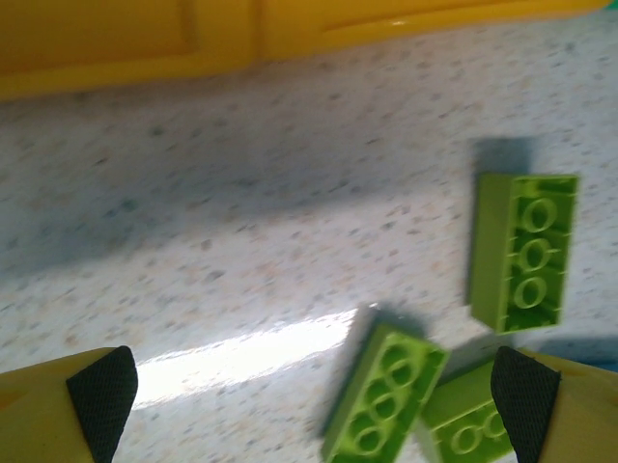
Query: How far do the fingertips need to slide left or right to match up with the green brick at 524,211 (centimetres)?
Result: 8.3 cm right
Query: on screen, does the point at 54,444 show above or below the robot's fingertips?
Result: below
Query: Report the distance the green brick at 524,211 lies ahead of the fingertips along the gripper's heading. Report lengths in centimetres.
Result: 6.9 cm
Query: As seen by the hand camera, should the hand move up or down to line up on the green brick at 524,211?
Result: up
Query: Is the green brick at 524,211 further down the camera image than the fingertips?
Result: no
